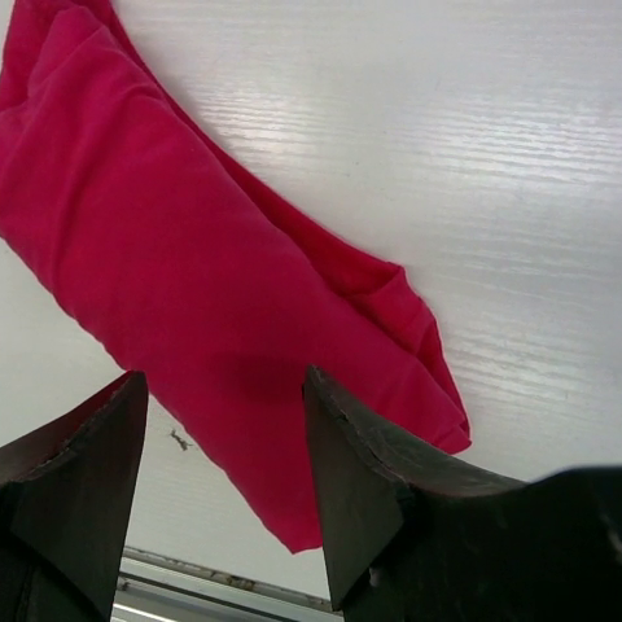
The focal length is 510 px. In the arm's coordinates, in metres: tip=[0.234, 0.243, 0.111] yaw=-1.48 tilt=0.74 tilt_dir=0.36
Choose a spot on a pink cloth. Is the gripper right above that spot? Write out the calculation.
Pink cloth: at (211, 290)
Where the gripper would land: (256, 347)
Error right in the picture ≈ -0.017 m
Error up in the picture ≈ 0.021 m
Picture right, in the arm's axes = (cos(yaw), sin(yaw)) = (cos(-1.48), sin(-1.48)) = (0.091, -0.996)
Picture up, in the arm's axes = (-sin(yaw), cos(yaw)) = (0.996, 0.091)
Move = error right · picture right + error up · picture up = -0.017 · (0.091, -0.996) + 0.021 · (0.996, 0.091) = (0.019, 0.019) m
New position = tip + move = (0.234, 0.243) + (0.019, 0.019) = (0.253, 0.262) m
Distance to move = √(0.019² + 0.019²) = 0.027 m
Lined up (within 0.02 m)? 0.027 ≥ 0.02, so no
